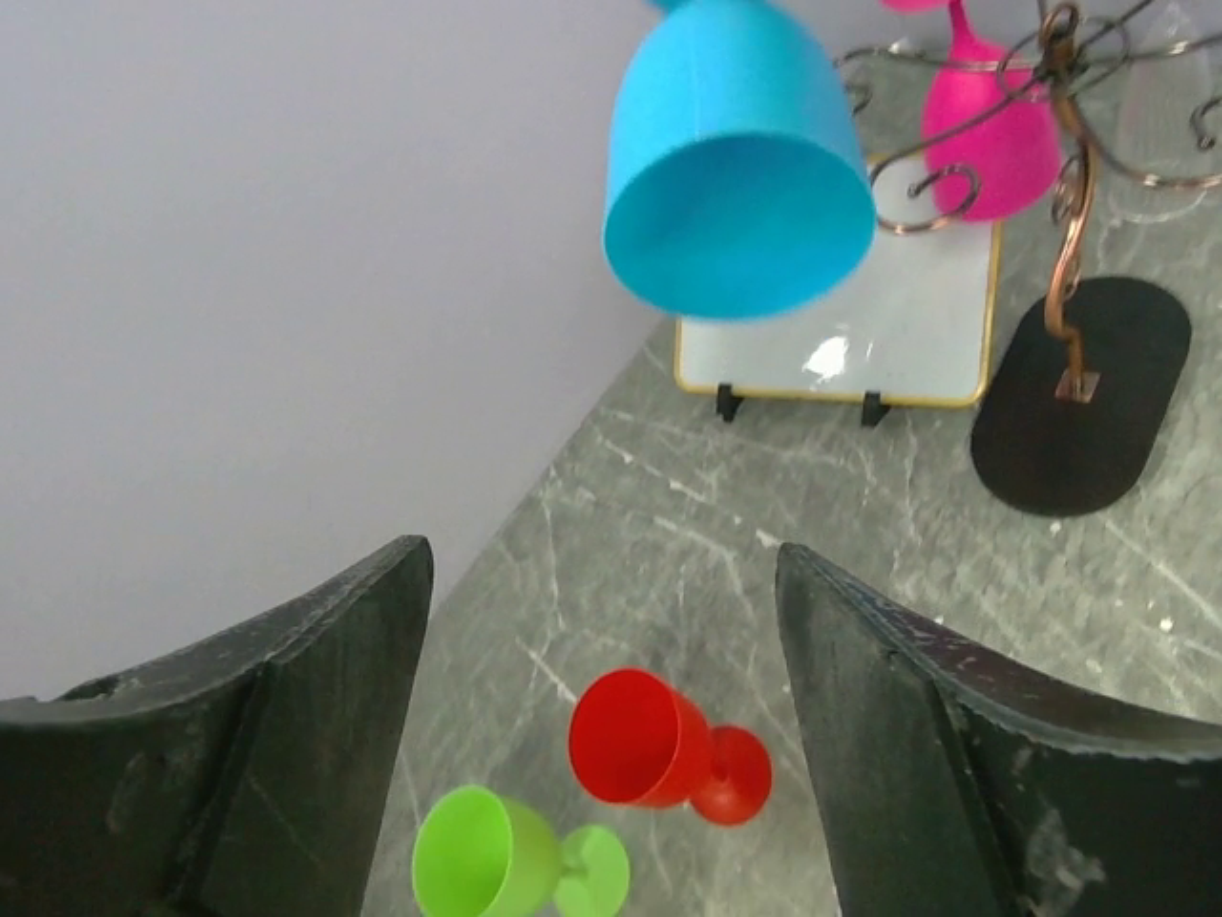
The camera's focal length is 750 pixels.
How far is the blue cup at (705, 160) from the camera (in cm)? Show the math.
Physical size: about 7.4 cm
Edges: (610, 160), (863, 160)
Size in the image = 863 - 610 = 253 px
Distance = focal length * physical size / size in the image = 750 * 7.4 / 253 = 21.9 cm
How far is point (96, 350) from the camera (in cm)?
53.7
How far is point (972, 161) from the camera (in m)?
0.49
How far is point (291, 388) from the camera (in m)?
0.64
